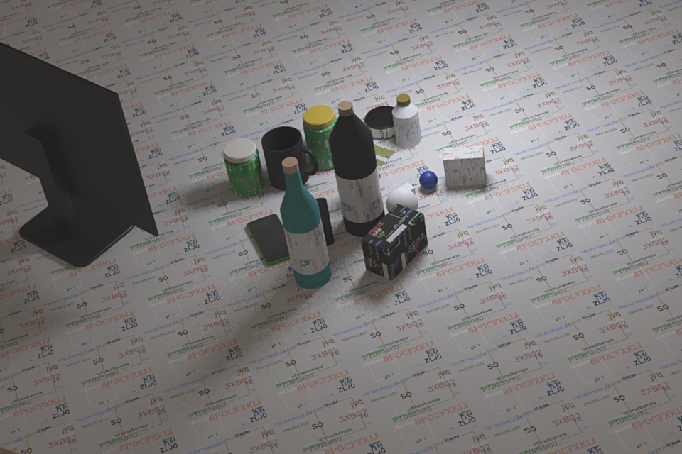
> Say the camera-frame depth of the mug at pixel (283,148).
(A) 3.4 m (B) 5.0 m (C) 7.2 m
(A) 3.4 m
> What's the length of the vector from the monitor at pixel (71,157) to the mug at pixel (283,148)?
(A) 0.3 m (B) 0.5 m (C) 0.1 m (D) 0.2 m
(B) 0.5 m
